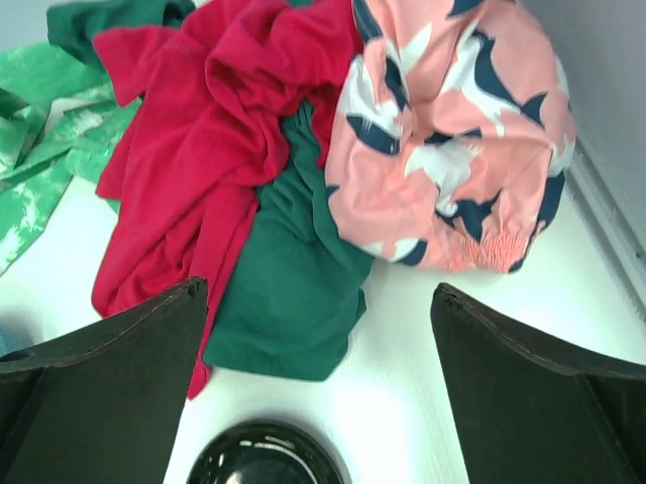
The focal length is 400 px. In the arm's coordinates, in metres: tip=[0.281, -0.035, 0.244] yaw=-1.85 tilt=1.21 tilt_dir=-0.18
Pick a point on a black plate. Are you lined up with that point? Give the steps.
Black plate: at (258, 451)
Spot straight below the gripper: (384, 338)
Gap right in the picture ≈ -0.112 m
Gap up in the picture ≈ -0.096 m
Picture right, in the arm's axes = (cos(yaw), sin(yaw)) = (cos(-1.85), sin(-1.85)) = (-0.276, -0.961)
Picture up, in the arm's axes = (-sin(yaw), cos(yaw)) = (0.961, -0.276)
Move = gap right × picture right + gap up × picture up = -0.112 × (-0.276, -0.961) + (-0.096) × (0.961, -0.276) = (-0.061, 0.134) m
Target = tip + move = (0.281, -0.035) + (-0.061, 0.134) = (0.220, 0.099) m
Distance to move = √((-0.061)² + 0.134²) = 0.147 m
Lined up (within 0.02 m)? 0.147 ≥ 0.02, so no
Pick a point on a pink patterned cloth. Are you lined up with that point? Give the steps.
Pink patterned cloth: at (454, 136)
Spot straight below the gripper: (384, 338)
Gap right in the picture ≈ 0.071 m
Gap up in the picture ≈ 0.149 m
Picture right, in the arm's axes = (cos(yaw), sin(yaw)) = (cos(-1.85), sin(-1.85)) = (-0.276, -0.961)
Picture up, in the arm's axes = (-sin(yaw), cos(yaw)) = (0.961, -0.276)
Move = gap right × picture right + gap up × picture up = 0.071 × (-0.276, -0.961) + 0.149 × (0.961, -0.276) = (0.124, -0.109) m
Target = tip + move = (0.281, -0.035) + (0.124, -0.109) = (0.405, -0.144) m
Distance to move = √(0.124² + (-0.109)²) = 0.165 m
Lined up (within 0.02 m)? 0.165 ≥ 0.02, so no
